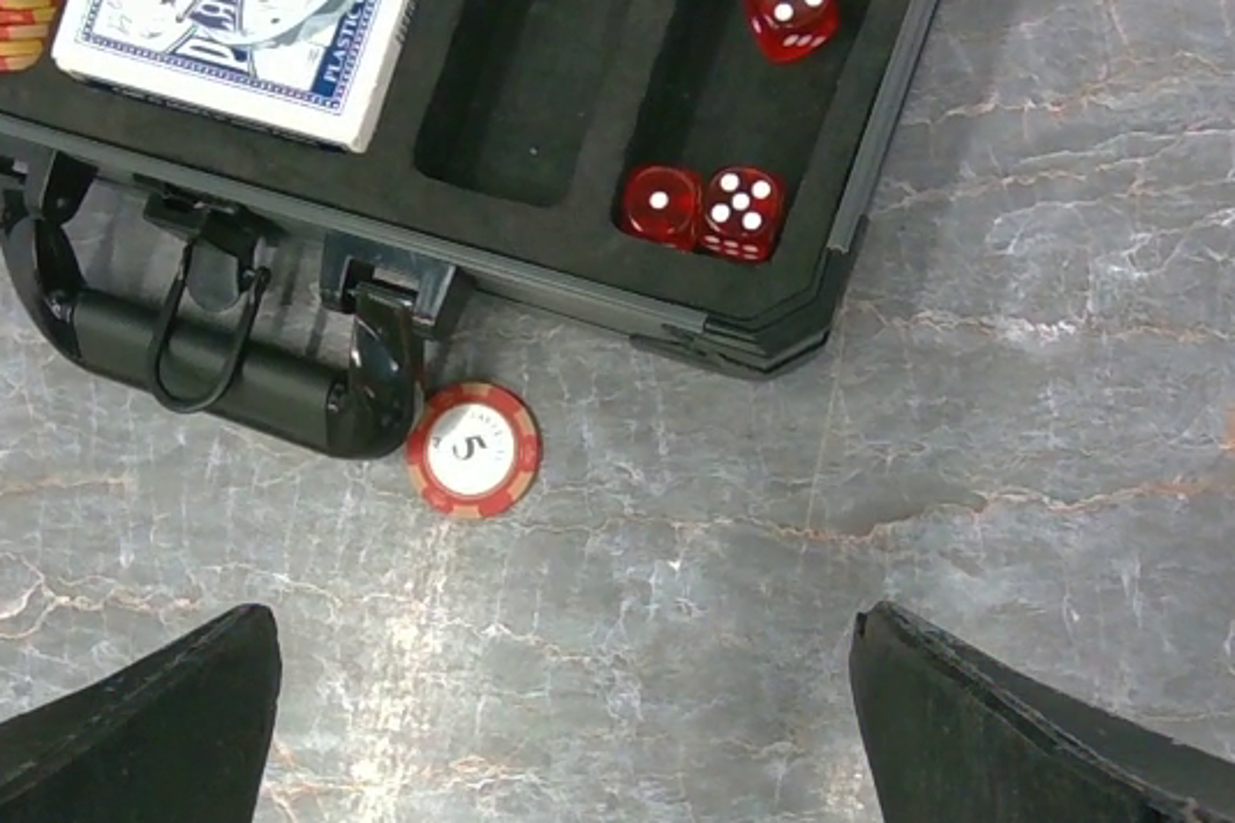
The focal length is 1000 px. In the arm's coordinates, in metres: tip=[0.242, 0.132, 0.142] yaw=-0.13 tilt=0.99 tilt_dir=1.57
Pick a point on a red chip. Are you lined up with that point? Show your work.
Red chip: at (472, 442)
Going straight down, the gripper lands at: (665, 610)
Error right in the image ≈ -0.055 m
Error up in the image ≈ 0.048 m
Image right, in the arm's axes = (cos(yaw), sin(yaw)) = (cos(-0.13), sin(-0.13)) = (0.992, -0.130)
Image up, in the arm's axes = (-sin(yaw), cos(yaw)) = (0.130, 0.992)
Move = error right · image right + error up · image up = -0.055 · (0.992, -0.130) + 0.048 · (0.130, 0.992) = (-0.048, 0.055) m
Target = tip + move = (0.242, 0.132) + (-0.048, 0.055) = (0.194, 0.187) m
Length of the move = √((-0.048)² + 0.055²) = 0.073 m
Lined up (within 0.02 m)? 0.073 ≥ 0.02, so no
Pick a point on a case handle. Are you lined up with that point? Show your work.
Case handle: at (343, 412)
Going straight down, the gripper lands at: (665, 610)
Error right in the image ≈ -0.086 m
Error up in the image ≈ 0.055 m
Image right, in the arm's axes = (cos(yaw), sin(yaw)) = (cos(-0.13), sin(-0.13)) = (0.992, -0.130)
Image up, in the arm's axes = (-sin(yaw), cos(yaw)) = (0.130, 0.992)
Move = error right · image right + error up · image up = -0.086 · (0.992, -0.130) + 0.055 · (0.130, 0.992) = (-0.078, 0.066) m
Target = tip + move = (0.242, 0.132) + (-0.078, 0.066) = (0.164, 0.198) m
Length of the move = √((-0.078)² + 0.066²) = 0.102 m
Lined up (within 0.02 m)? 0.102 ≥ 0.02, so no
